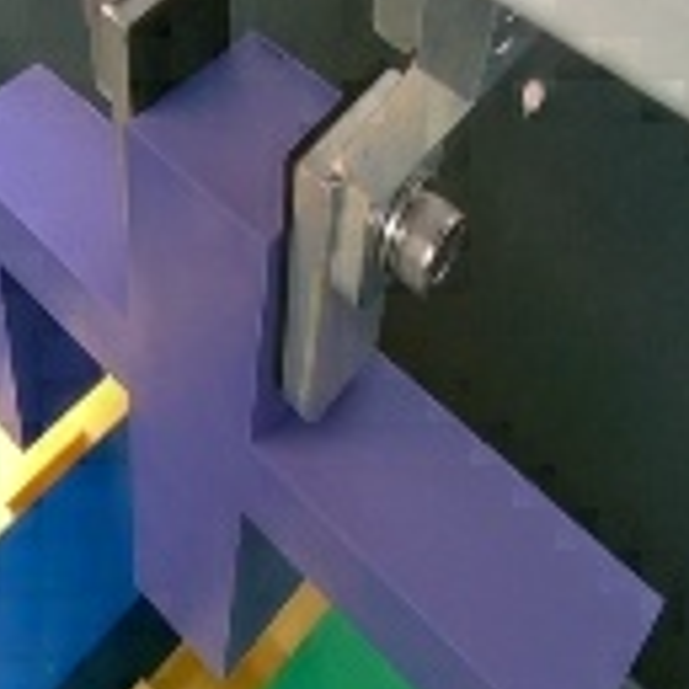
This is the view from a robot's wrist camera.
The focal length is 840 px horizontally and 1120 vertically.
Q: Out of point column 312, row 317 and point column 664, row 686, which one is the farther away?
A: Looking at point column 312, row 317 and point column 664, row 686, the one further back is point column 664, row 686.
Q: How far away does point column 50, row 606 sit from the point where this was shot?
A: The picture puts point column 50, row 606 at a depth of 19.6 cm.
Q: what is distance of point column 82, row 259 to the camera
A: The camera sees point column 82, row 259 at a depth of 16.3 cm.
